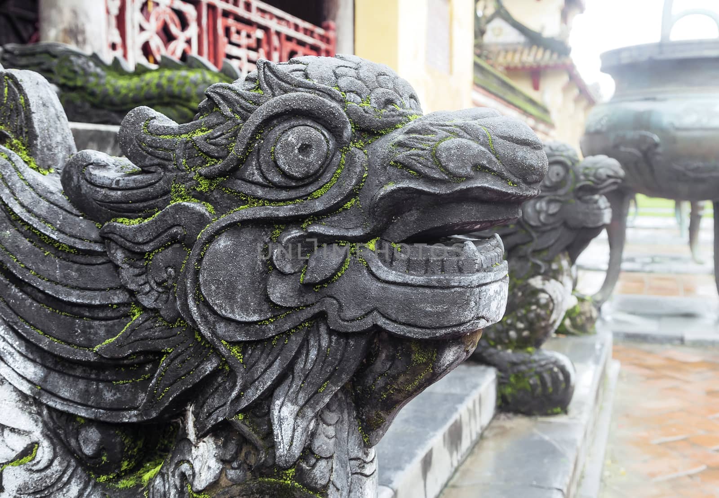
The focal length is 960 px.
Of the stone dragon sculpture seen at (546,280) and the urn leg seen at (614,242), the camera is closer to the stone dragon sculpture.
Of the spot at (402,251) and the spot at (63,17), the camera is closer to the spot at (402,251).
Of the dragon head seen at (302,251) and the spot at (615,141), the camera is closer to the dragon head seen at (302,251).
Judging by eye, the spot at (283,193) is 3.9 ft from the camera.
The direct distance between the dragon head seen at (302,251) and the stone dragon sculpture seen at (546,280) works out to 4.3 ft.
From the spot at (615,141) to the urn leg seen at (614,242) it is 1.6 ft.
The vector from the spot at (283,193) to the spot at (402,251) has a length of 0.5 ft.
